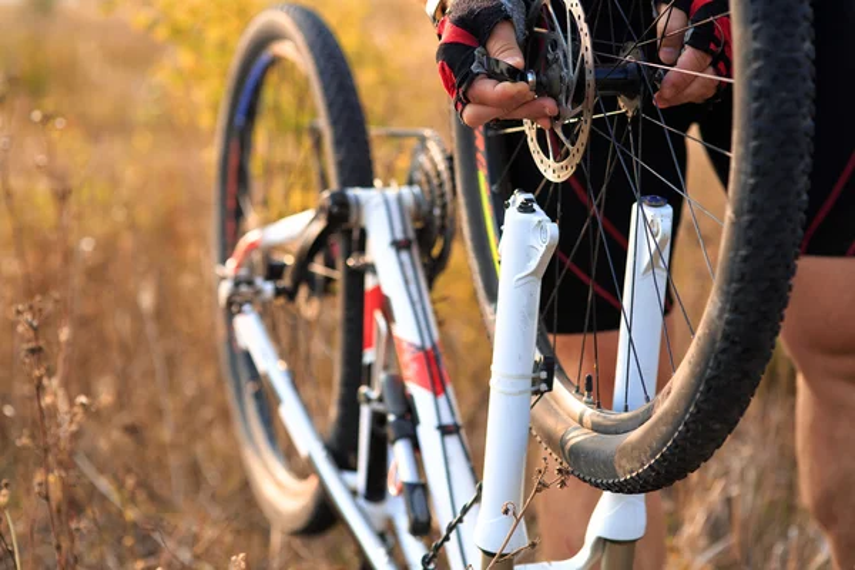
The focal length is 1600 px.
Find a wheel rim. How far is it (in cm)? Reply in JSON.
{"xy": [265, 198], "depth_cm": 225.6}
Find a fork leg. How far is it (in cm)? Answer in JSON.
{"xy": [512, 371], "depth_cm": 129.1}
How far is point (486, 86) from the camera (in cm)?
128.6
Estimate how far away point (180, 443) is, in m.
2.458
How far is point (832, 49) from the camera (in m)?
1.434
